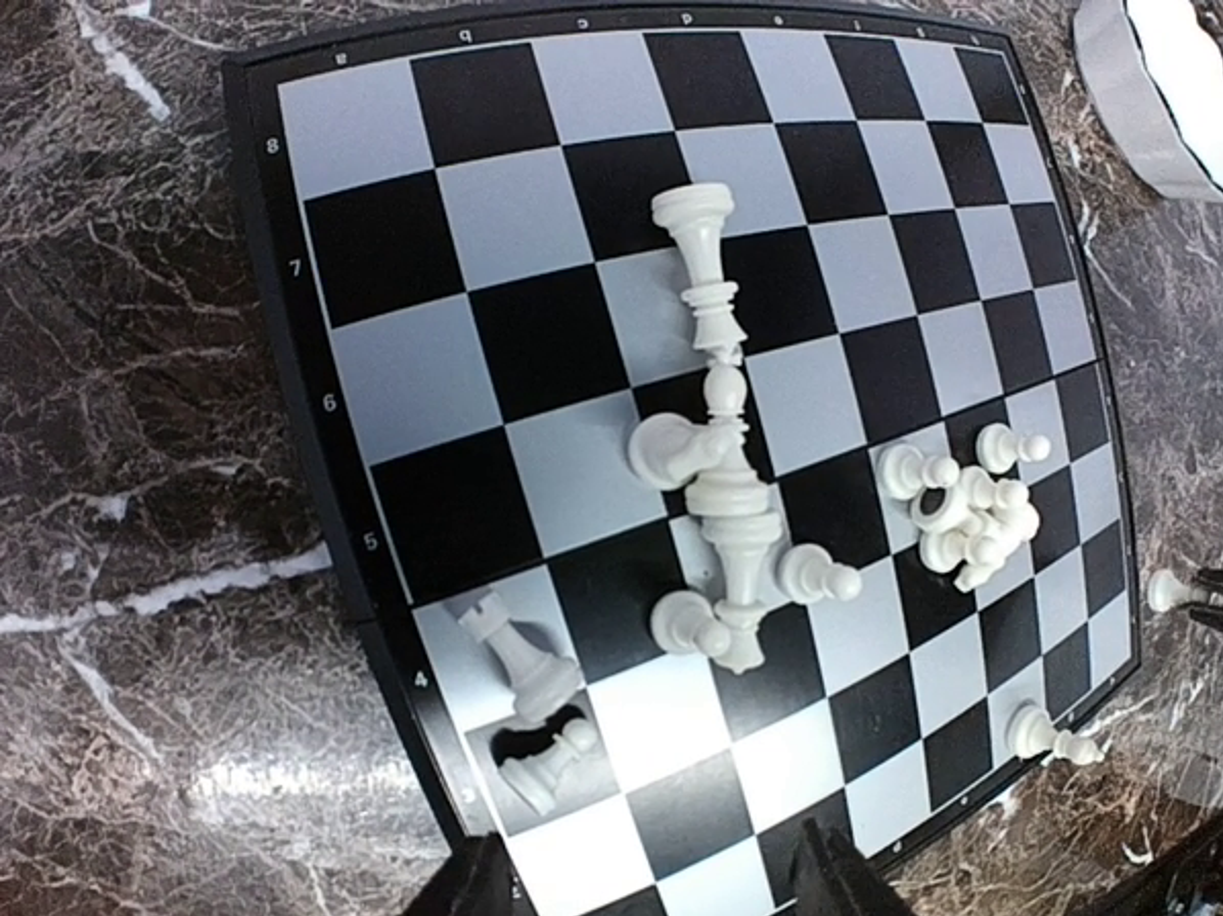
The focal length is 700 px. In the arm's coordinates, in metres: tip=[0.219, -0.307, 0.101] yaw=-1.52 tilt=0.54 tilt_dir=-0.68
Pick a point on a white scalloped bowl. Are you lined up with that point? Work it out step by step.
White scalloped bowl: pixel (1152, 66)
Going straight down, the gripper lands at: (537, 717)
Error right in the image ~ 0.262 m
Error up in the image ~ 0.236 m
Image right, in the arm's axes = (cos(yaw), sin(yaw)) = (cos(-1.52), sin(-1.52)) = (0.051, -0.999)
Image up, in the arm's axes = (-sin(yaw), cos(yaw)) = (0.999, 0.051)
Move = error right * image right + error up * image up = 0.262 * (0.051, -0.999) + 0.236 * (0.999, 0.051) = (0.249, -0.250) m
Goal = tip + move = (0.219, -0.307) + (0.249, -0.250) = (0.468, -0.557) m
Distance to move = sqrt(0.249**2 + (-0.250)**2) = 0.353 m
Lined up (within 0.02 m)? 0.353 >= 0.02, so no
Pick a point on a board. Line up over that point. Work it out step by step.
Board: pixel (453, 174)
Going straight down, the gripper lands at: (537, 717)
Error right in the image ~ -0.019 m
Error up in the image ~ 0.128 m
Image right, in the arm's axes = (cos(yaw), sin(yaw)) = (cos(-1.52), sin(-1.52)) = (0.051, -0.999)
Image up, in the arm's axes = (-sin(yaw), cos(yaw)) = (0.999, 0.051)
Move = error right * image right + error up * image up = -0.019 * (0.051, -0.999) + 0.128 * (0.999, 0.051) = (0.127, 0.026) m
Goal = tip + move = (0.219, -0.307) + (0.127, 0.026) = (0.346, -0.281) m
Distance to move = sqrt(0.127**2 + 0.026**2) = 0.130 m
Already lined up (within 0.02 m)? 0.130 >= 0.02, so no
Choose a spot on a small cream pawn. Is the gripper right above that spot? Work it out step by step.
Small cream pawn: pixel (1166, 591)
Going straight down, the gripper lands at: (537, 717)
Error right in the image ~ 0.213 m
Error up in the image ~ 0.012 m
Image right, in the arm's axes = (cos(yaw), sin(yaw)) = (cos(-1.52), sin(-1.52)) = (0.051, -0.999)
Image up, in the arm's axes = (-sin(yaw), cos(yaw)) = (0.999, 0.051)
Move = error right * image right + error up * image up = 0.213 * (0.051, -0.999) + 0.012 * (0.999, 0.051) = (0.023, -0.212) m
Goal = tip + move = (0.219, -0.307) + (0.023, -0.212) = (0.242, -0.519) m
Distance to move = sqrt(0.023**2 + (-0.212)**2) = 0.213 m
Lined up (within 0.02 m)? 0.213 >= 0.02, so no
